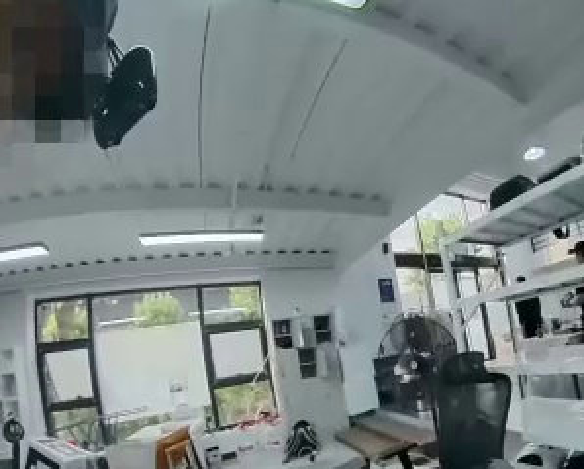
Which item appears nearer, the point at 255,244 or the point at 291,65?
the point at 291,65

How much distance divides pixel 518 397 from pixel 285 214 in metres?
3.11

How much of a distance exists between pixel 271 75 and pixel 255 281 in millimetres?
3631

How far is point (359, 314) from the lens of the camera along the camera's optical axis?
477.7 cm

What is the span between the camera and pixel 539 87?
4.945 ft

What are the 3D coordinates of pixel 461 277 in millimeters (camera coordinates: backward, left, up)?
(-5856, -3709, -841)

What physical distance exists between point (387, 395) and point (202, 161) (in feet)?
13.02

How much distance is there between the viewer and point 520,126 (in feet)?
5.64

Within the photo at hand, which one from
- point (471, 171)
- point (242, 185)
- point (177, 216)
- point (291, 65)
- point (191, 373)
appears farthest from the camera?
point (191, 373)

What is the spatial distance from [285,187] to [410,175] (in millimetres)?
1240

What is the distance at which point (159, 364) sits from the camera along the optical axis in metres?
4.35

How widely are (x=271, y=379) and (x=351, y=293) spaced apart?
1940 millimetres

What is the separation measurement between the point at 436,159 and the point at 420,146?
0.716 feet

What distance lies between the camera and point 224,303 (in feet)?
16.18

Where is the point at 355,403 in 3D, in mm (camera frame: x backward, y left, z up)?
(-3937, -800, -2493)

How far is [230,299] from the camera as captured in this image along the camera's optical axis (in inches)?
195.45

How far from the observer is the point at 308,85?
6.453 ft

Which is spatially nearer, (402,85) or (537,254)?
(402,85)

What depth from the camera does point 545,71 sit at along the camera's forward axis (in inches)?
58.42

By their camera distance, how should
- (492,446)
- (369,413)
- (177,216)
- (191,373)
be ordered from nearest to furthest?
(492,446) < (177,216) < (369,413) < (191,373)

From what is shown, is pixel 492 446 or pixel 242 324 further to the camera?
pixel 242 324

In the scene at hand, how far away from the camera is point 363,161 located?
2730mm

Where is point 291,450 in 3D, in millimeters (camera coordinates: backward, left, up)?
(-3252, 223, -2640)
